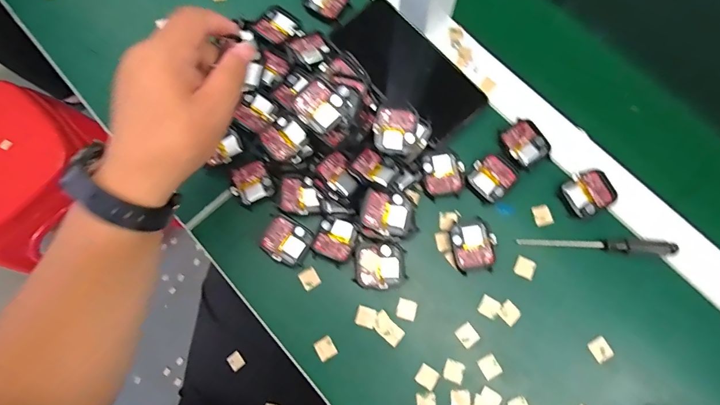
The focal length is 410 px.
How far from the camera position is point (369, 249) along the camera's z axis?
0.368m

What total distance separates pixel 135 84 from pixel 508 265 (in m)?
0.328

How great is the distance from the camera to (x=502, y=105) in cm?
39.7

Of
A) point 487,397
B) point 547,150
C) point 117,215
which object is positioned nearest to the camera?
point 117,215

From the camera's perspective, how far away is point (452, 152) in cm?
38.5

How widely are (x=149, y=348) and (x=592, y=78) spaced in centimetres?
110.9

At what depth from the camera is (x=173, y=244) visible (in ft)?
3.630

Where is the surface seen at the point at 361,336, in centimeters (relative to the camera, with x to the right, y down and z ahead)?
(0.1, 11.7, 36.3)

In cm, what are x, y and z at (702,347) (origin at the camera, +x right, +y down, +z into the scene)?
(28.6, 12.0, 34.7)

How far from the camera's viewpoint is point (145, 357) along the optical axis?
3.419ft

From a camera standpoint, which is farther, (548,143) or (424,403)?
(548,143)

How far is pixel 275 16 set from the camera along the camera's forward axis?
423 millimetres

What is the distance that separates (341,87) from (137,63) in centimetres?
15.1

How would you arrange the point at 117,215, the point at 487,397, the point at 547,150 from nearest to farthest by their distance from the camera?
the point at 117,215 → the point at 487,397 → the point at 547,150

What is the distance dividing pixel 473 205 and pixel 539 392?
0.164 metres

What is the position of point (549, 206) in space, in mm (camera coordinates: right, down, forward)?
(175, 3, 379)

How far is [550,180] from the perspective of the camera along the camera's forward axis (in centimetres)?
38.1

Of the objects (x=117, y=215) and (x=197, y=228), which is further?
(x=197, y=228)

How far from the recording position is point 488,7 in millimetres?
433

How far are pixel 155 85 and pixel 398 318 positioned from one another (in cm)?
26.2

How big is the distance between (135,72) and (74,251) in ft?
0.406

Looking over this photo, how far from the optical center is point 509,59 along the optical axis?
446mm

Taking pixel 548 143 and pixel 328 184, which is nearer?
pixel 328 184
